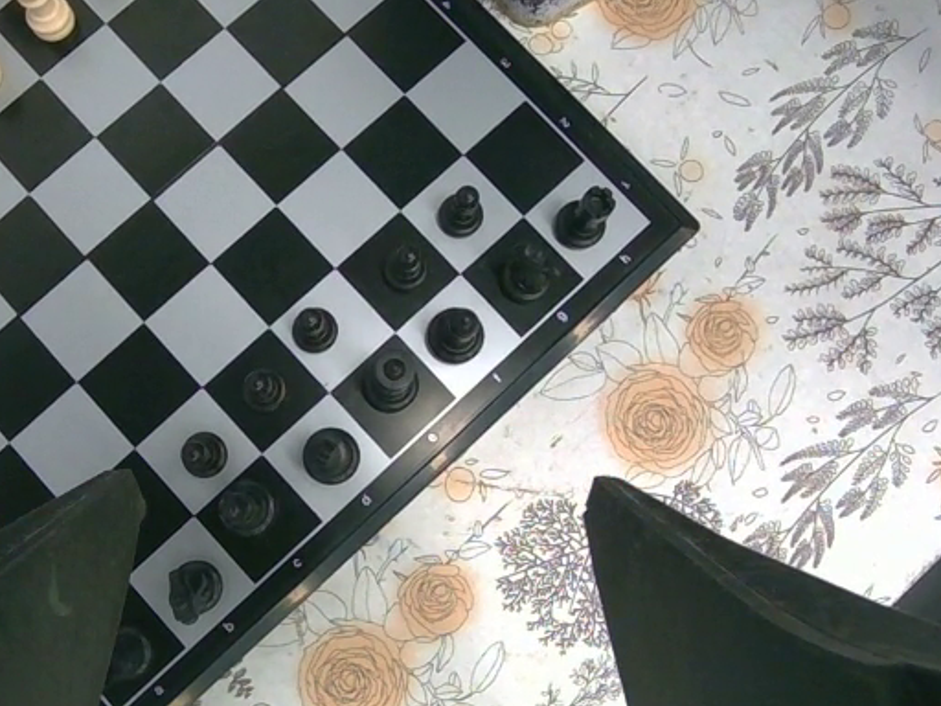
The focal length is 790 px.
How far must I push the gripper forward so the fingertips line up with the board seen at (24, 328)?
About 11.5 centimeters
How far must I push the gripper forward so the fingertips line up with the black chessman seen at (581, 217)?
About 13.4 centimeters
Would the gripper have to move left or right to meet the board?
Left
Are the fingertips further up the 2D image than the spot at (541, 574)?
Yes
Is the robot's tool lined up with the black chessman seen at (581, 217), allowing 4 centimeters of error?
No
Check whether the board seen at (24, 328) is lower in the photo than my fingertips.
No
